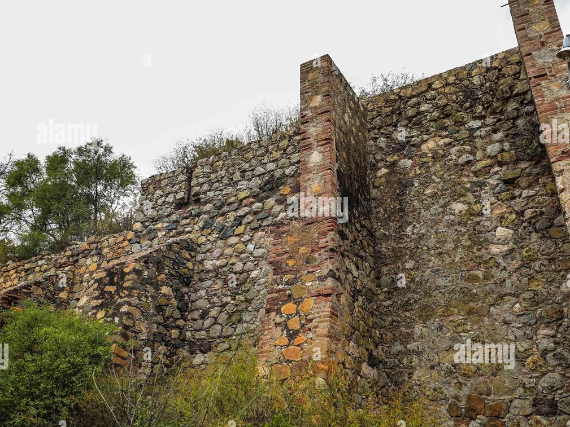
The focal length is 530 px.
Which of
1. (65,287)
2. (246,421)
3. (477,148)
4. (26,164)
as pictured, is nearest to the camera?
(246,421)

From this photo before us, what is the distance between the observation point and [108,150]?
61.1 feet

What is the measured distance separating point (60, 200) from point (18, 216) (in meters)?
1.59

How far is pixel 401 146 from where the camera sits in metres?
8.43

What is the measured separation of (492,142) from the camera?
7565 mm

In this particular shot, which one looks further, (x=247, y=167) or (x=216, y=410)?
(x=247, y=167)

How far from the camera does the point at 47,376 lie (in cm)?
552

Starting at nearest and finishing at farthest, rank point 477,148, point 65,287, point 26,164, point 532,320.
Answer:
point 532,320, point 477,148, point 65,287, point 26,164

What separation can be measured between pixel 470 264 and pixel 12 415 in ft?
18.2

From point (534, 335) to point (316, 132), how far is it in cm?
387

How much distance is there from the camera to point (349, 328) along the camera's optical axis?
6.44m

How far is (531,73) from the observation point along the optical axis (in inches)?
256

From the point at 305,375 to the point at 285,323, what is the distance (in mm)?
838

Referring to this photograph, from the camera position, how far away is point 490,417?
19.5 feet

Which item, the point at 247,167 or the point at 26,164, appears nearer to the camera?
the point at 247,167

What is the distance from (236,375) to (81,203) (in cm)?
1274

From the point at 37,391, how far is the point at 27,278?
24.3ft

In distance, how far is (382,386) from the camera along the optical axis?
676 cm

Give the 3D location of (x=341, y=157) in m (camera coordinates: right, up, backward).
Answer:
(0.81, 0.80, -7.52)

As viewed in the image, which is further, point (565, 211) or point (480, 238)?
point (480, 238)

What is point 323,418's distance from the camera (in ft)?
16.0

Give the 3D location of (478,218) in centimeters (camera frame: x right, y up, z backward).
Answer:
(267, -7, -717)

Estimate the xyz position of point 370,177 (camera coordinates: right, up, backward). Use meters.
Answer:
(1.38, 0.58, -8.42)
